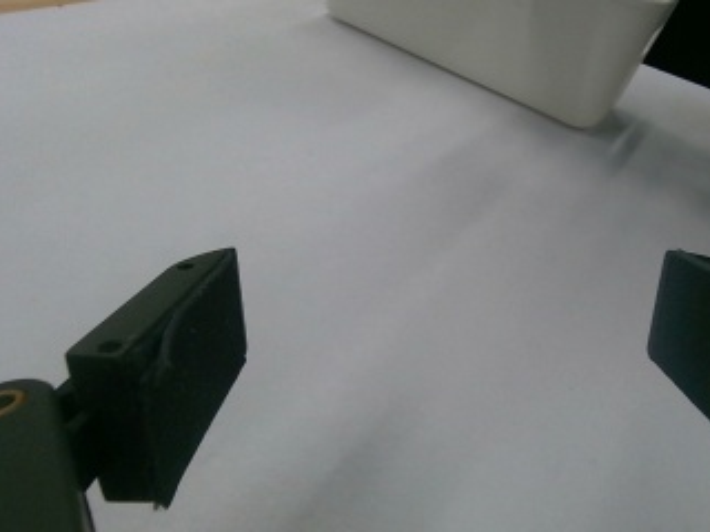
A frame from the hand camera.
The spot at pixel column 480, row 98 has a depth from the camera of 36.3 centimeters.
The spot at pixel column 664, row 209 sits 29.0 centimeters from the camera.
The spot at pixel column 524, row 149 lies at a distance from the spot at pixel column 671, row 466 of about 21.6 centimeters.
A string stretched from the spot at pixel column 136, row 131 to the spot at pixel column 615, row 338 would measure 27.0 centimeters.
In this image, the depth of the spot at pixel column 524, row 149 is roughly 31.9 centimeters.
